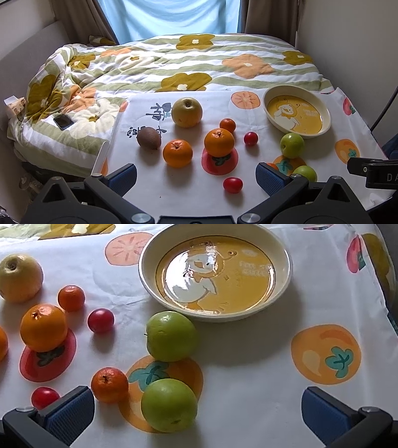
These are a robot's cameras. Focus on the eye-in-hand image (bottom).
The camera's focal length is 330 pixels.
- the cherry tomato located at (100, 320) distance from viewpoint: 15 inches
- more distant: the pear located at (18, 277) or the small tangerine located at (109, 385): the pear
